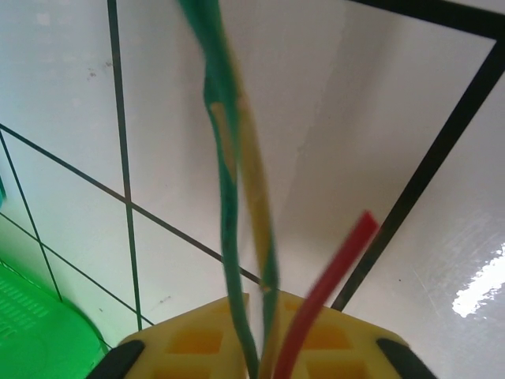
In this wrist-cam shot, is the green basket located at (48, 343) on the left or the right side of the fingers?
left
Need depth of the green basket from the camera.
about 9.4in
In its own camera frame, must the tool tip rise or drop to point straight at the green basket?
down
